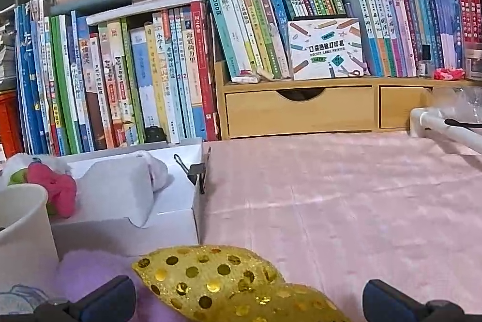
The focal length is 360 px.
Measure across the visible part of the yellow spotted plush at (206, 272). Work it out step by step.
Actual span ≈ 4.8 cm
Edge pixels: (161, 300), (246, 249)
Span in the image = √((246 − 161)² + (300 − 249)²) = 99 px
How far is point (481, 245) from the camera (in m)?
0.231
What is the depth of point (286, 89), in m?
0.538
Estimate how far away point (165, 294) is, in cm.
15.5
